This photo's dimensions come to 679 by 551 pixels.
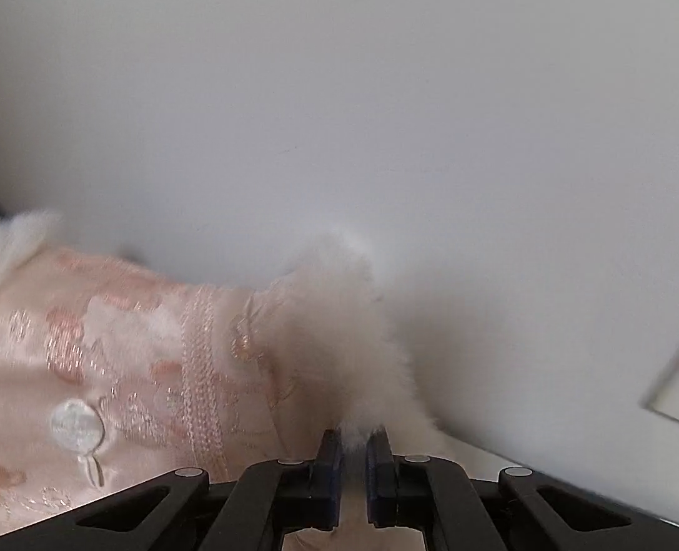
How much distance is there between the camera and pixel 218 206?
197mm

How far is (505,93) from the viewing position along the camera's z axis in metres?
0.123

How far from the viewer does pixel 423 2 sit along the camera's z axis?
118mm

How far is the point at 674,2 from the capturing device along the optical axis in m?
0.084

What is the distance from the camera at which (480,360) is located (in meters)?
0.178

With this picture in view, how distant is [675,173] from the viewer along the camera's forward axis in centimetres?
10.8

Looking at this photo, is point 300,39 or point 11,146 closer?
point 300,39

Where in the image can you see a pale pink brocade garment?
(82, 368)

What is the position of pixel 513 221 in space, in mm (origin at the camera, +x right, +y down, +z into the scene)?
(55, -18, 142)

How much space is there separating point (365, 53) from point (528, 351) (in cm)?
12.1

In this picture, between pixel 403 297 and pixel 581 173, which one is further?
pixel 403 297

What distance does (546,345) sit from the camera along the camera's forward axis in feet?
0.523

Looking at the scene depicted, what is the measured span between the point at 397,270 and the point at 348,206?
30mm

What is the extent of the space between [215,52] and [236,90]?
17mm

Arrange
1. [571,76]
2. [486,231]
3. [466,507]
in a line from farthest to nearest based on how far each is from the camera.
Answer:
[486,231], [571,76], [466,507]

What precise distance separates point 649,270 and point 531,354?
2.25 inches

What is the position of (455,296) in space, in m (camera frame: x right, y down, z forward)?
(0.042, 0.007, 0.168)

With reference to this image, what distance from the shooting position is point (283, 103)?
0.156 metres
